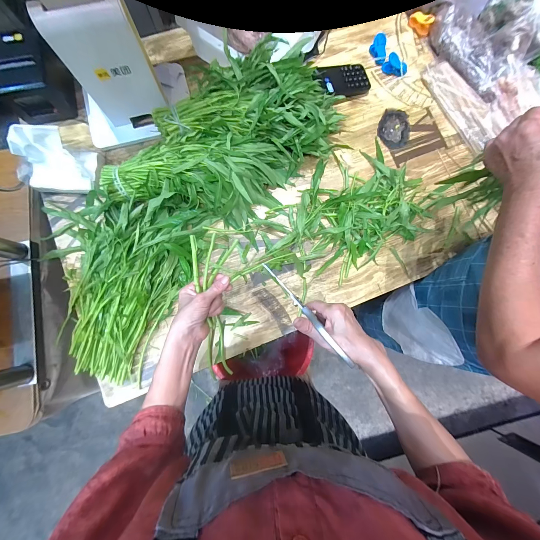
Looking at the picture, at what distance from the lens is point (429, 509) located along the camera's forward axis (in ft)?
0.659

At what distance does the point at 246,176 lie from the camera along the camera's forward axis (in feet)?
1.715

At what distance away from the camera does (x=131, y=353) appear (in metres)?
0.504

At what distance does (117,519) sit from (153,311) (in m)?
0.334

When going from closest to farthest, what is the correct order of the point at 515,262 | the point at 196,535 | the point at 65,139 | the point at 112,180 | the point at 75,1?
1. the point at 196,535
2. the point at 515,262
3. the point at 75,1
4. the point at 112,180
5. the point at 65,139

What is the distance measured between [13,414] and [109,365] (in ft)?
0.655

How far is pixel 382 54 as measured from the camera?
601 mm

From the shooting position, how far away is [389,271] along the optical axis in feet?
1.867

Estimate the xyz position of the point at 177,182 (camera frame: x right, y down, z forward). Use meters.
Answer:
(-0.177, -0.167, 0.485)

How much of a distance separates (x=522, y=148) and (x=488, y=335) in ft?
0.739

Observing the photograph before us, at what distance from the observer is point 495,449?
3.930 feet

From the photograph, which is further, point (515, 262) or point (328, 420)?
point (328, 420)

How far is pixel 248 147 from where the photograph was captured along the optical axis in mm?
526

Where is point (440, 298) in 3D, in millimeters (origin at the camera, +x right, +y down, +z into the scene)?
(337, 56, 502)

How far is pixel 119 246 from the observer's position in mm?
496

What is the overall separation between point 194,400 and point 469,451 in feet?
4.625

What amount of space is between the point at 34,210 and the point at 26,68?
0.908 ft

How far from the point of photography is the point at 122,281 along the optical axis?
0.488 metres

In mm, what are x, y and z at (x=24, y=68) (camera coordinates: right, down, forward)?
(-487, -399, 504)

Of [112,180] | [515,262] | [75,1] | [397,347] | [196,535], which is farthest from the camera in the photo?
[397,347]

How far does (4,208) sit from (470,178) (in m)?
0.921

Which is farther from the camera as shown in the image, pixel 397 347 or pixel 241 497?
pixel 397 347

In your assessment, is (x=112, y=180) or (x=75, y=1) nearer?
(x=75, y=1)
